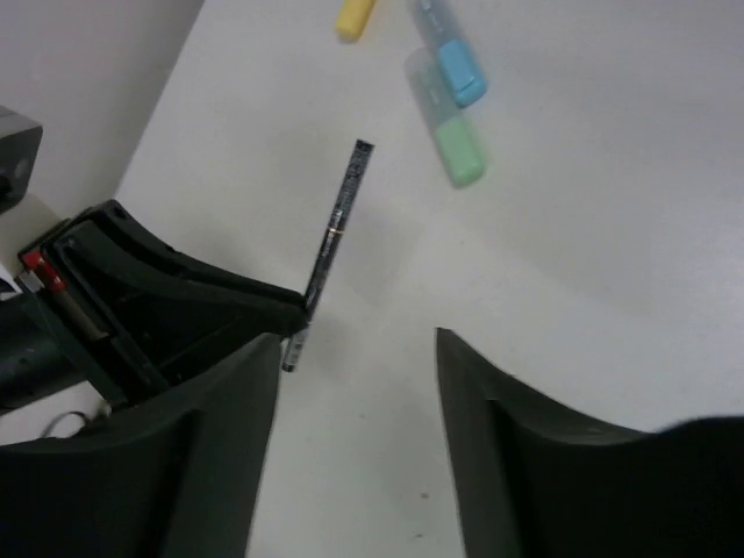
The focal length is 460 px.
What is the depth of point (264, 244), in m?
0.424
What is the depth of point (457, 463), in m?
0.115
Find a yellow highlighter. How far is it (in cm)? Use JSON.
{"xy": [347, 34], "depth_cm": 39.2}
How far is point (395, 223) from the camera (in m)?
0.349
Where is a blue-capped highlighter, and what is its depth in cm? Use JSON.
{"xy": [437, 26], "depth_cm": 35.2}
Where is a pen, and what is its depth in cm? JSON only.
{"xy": [363, 150], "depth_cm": 22.7}
